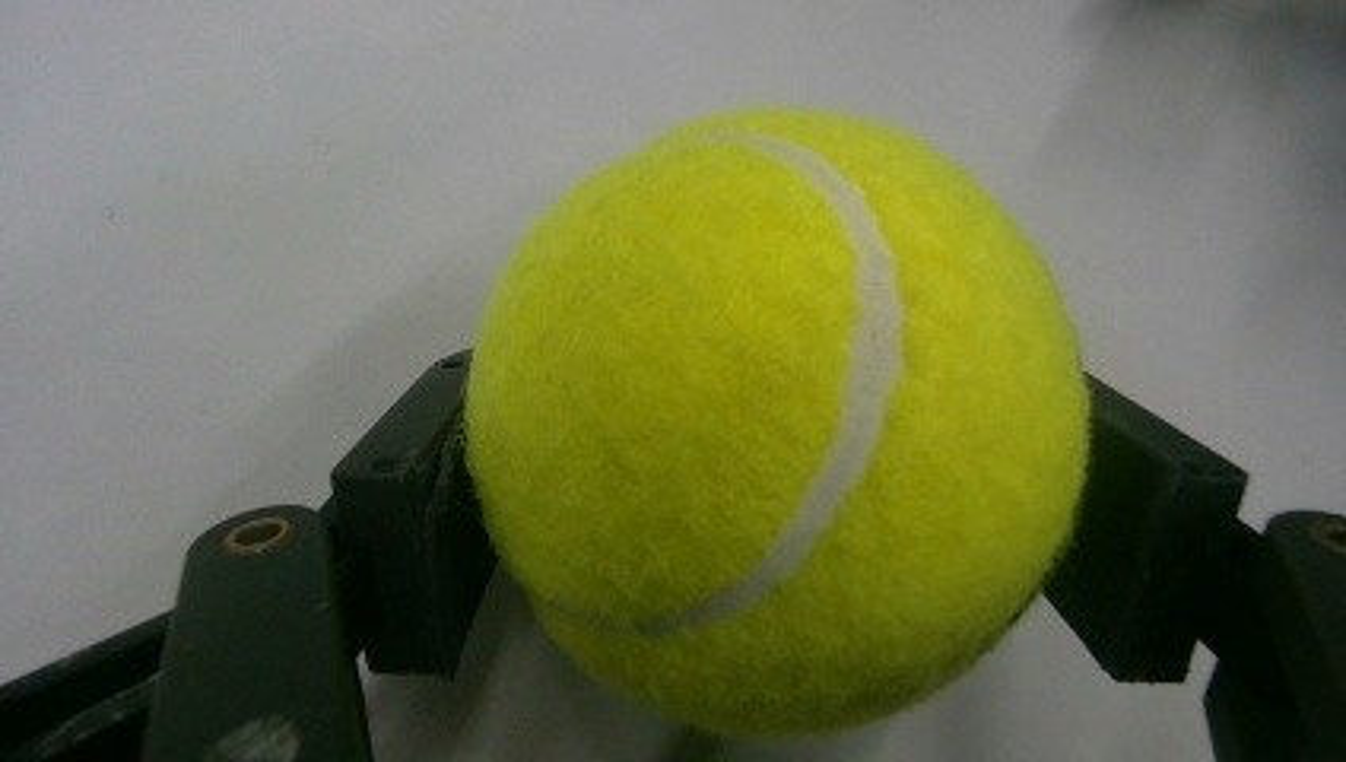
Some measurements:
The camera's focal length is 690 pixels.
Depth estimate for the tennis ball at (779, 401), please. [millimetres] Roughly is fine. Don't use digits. forty-three millimetres
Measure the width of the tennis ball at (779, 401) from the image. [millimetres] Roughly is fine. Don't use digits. forty-seven millimetres
